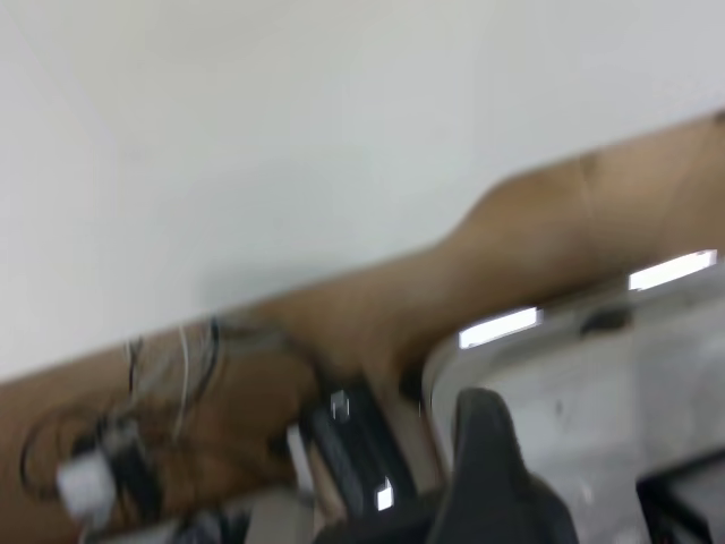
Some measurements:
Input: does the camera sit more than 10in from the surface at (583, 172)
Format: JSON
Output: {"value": true}
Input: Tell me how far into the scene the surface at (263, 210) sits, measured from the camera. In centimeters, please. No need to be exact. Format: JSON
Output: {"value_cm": 41}
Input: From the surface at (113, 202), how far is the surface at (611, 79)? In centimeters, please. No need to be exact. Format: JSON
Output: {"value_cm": 30}
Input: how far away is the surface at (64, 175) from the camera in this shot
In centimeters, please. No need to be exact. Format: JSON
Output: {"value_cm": 40}
